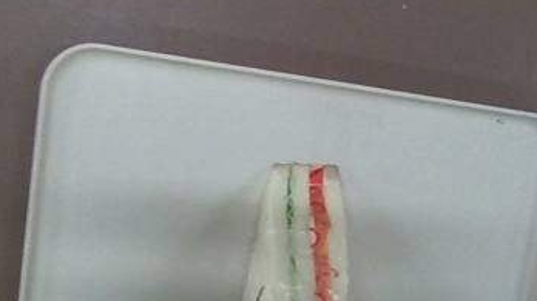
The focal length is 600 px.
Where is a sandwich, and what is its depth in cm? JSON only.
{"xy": [297, 270], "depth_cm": 37.8}
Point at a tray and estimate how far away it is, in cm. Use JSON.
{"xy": [127, 235], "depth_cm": 41.2}
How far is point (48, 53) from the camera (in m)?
0.393
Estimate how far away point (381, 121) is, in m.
0.426
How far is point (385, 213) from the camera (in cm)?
43.5
